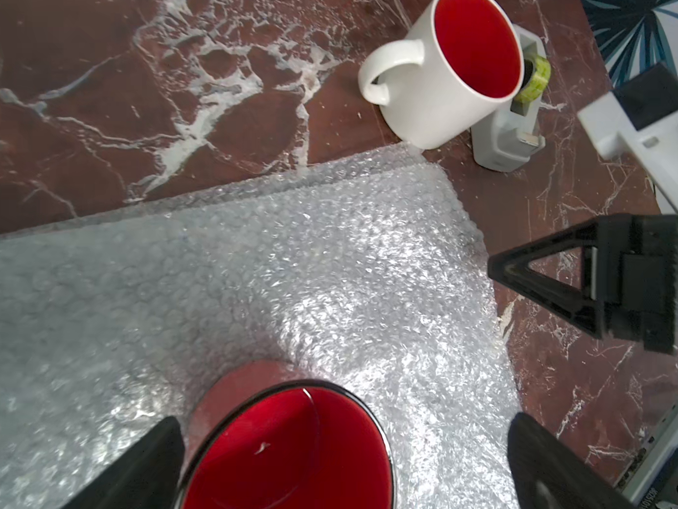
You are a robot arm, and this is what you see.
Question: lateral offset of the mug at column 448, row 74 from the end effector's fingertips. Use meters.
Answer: right 0.068

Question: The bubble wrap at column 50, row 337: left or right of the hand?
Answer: left

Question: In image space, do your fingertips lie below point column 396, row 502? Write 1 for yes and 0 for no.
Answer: 0

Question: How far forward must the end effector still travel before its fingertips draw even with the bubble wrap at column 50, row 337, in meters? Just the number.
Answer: 0.071

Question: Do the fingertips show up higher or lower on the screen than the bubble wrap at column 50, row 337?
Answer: lower

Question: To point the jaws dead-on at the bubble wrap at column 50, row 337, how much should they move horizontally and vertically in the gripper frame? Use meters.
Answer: left 0.155, down 0.032

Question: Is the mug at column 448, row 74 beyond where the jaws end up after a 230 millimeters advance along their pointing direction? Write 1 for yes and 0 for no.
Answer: 0

